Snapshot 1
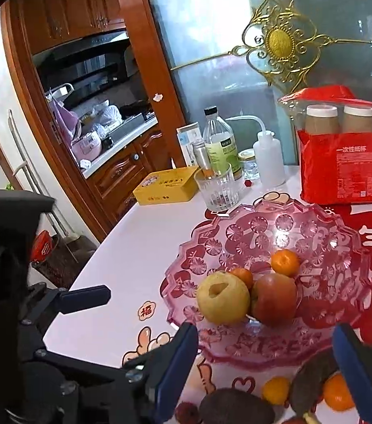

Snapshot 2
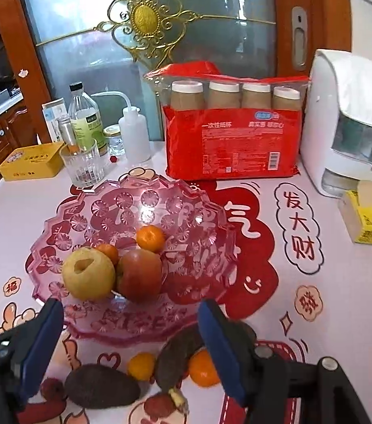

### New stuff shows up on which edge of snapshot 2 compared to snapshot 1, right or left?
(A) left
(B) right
B

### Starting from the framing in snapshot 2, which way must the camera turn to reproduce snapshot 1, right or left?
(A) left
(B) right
A

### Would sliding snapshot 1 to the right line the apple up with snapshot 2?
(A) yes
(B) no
B

